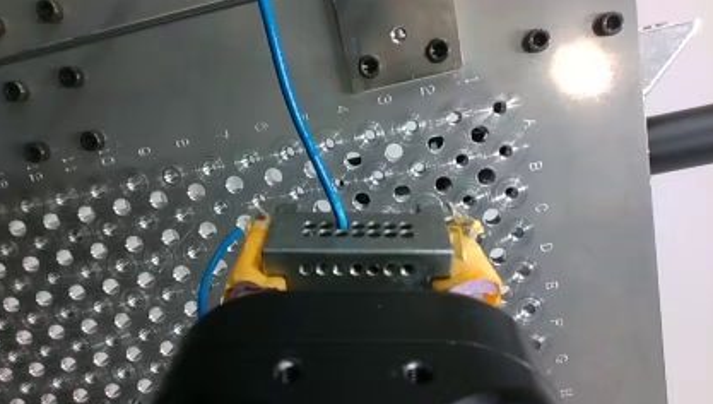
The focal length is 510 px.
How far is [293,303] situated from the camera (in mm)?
86

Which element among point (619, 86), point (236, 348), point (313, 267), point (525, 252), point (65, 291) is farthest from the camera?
point (65, 291)

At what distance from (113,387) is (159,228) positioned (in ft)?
0.33

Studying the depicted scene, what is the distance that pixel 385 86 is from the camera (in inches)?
9.33

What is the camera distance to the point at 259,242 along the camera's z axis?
0.13 meters

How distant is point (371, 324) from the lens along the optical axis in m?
0.08

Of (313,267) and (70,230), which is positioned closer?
(313,267)

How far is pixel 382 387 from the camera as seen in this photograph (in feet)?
0.23

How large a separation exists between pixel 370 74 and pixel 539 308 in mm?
143

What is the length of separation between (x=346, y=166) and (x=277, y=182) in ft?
0.12

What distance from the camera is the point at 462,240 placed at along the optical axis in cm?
12.7

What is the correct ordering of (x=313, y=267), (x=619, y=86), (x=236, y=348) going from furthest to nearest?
1. (x=619, y=86)
2. (x=313, y=267)
3. (x=236, y=348)

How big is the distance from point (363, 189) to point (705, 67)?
185 mm

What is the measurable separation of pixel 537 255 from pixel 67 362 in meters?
0.26

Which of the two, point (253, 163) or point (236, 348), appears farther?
point (253, 163)

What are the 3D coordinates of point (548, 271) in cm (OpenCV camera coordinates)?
(9.4, 3.4, 25.3)

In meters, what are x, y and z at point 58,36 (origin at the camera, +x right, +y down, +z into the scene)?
(-0.140, -0.078, 0.243)

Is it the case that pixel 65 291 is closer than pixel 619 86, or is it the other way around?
pixel 619 86

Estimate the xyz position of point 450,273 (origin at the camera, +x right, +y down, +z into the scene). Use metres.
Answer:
(0.022, 0.016, 0.118)

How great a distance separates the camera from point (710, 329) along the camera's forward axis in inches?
11.66

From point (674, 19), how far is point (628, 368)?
176 millimetres

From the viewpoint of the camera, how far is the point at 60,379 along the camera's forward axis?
0.951 ft

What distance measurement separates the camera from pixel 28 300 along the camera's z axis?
27.8cm
